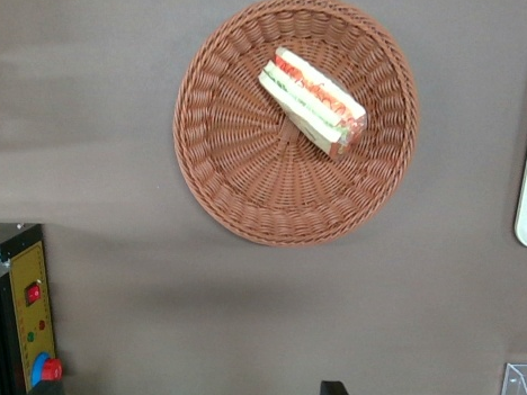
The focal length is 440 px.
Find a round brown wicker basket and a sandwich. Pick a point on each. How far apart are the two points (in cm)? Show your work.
Round brown wicker basket: at (235, 186), depth: about 58.8 cm
Sandwich: at (313, 101), depth: about 47.5 cm
Gap in the image plane: about 11.2 cm
Depth gap = 58.8 - 47.5 = 11.3 cm
Straight-line distance = sqrt(gap in the image plane^2 + depth gap^2) = sqrt(11.2^2 + 11.3^2) = 15.9 cm
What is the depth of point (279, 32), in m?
0.526
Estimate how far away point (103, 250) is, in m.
0.635
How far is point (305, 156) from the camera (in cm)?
57.6
